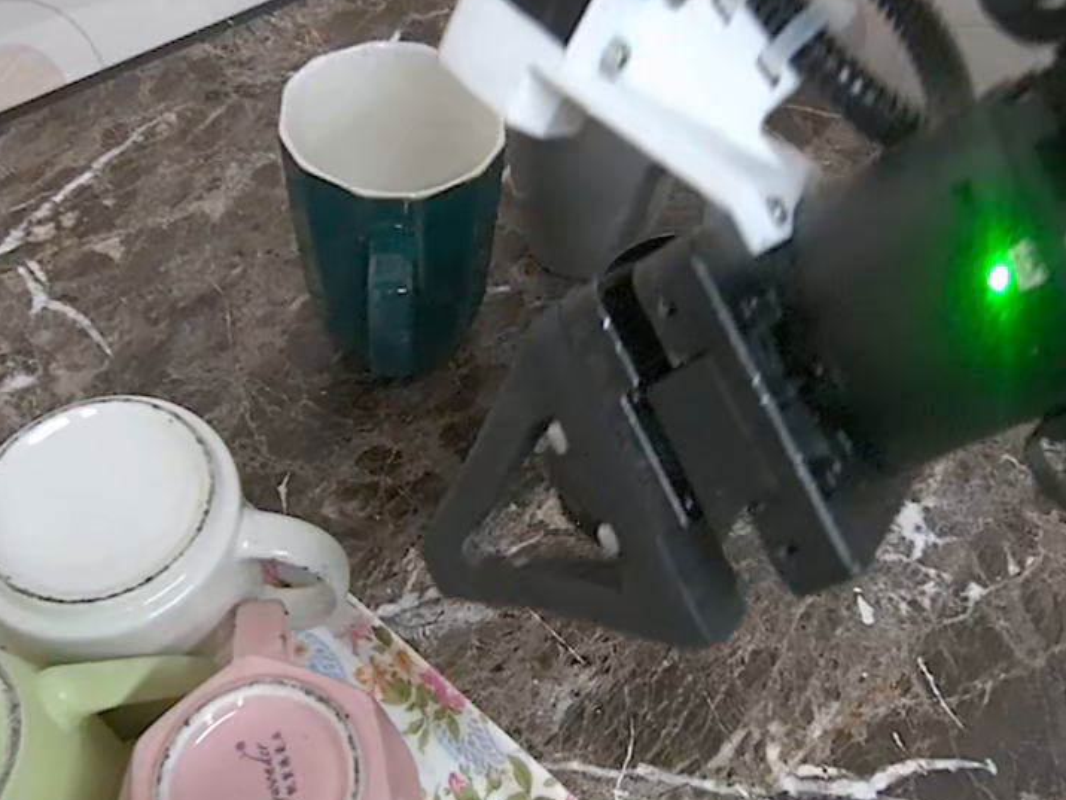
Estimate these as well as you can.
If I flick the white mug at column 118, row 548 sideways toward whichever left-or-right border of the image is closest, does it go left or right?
left
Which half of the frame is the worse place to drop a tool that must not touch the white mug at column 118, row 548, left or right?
left
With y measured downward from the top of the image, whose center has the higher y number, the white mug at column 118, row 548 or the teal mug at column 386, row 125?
the white mug
